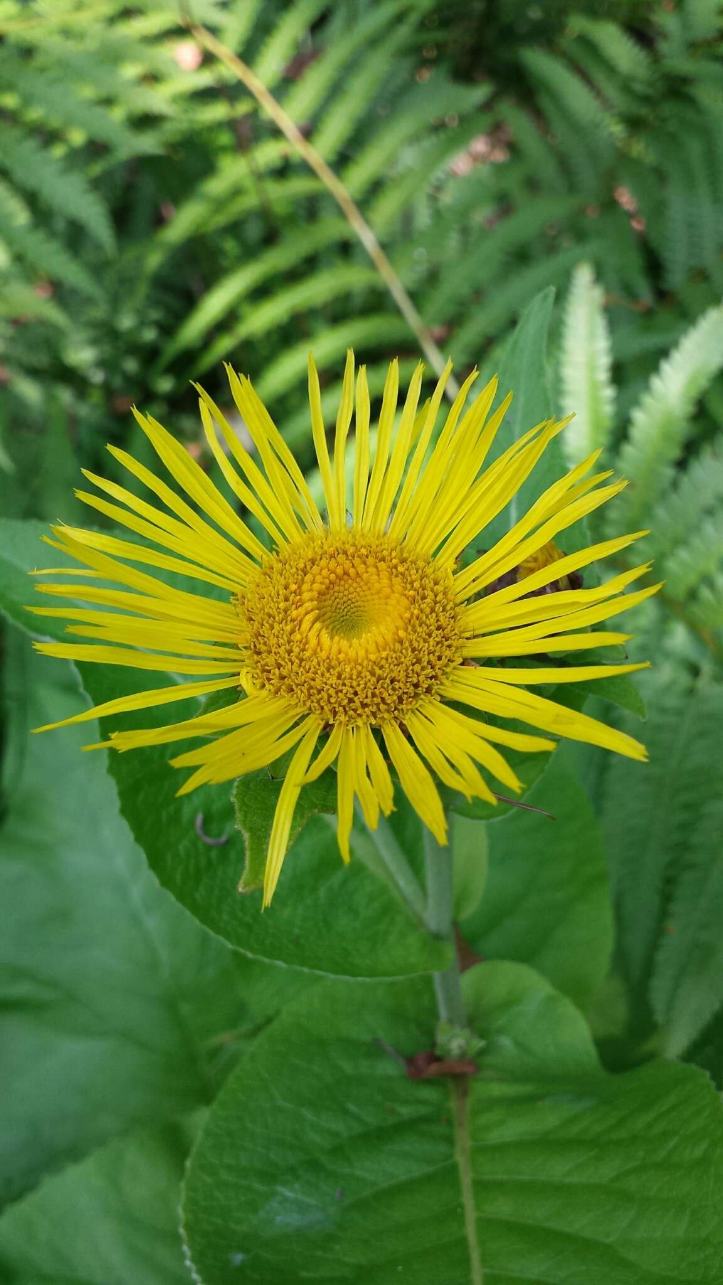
How far into the scene is the fern frond seen at <585, 366>, counting from the camera?
A: 10.7 centimetres
B: 27.5 centimetres
C: 17.2 centimetres
D: 44.1 centimetres
B
Depth of the large green leaf seen at <306, 886> from the viewer?
A: 19.9 centimetres
B: 10.7 centimetres
A
Which is closer to where the photo was taken from, the point at <400, 567> or the point at <33, 1016>?
A: the point at <400, 567>
B: the point at <33, 1016>
A
Estimate how far the large green leaf seen at <306, 886> lies from the fern frond seen at <585, 366> in the physical scene.
A: 8.8 centimetres
B: 13.8 centimetres
B
I'm checking: the narrow yellow ray petal seen at <143, 701> further than 40 centimetres from the camera?
A: No
B: Yes
A
which one closer to camera, the point at <100, 1075> or the point at <143, 811>?
A: the point at <143, 811>
B: the point at <100, 1075>
A
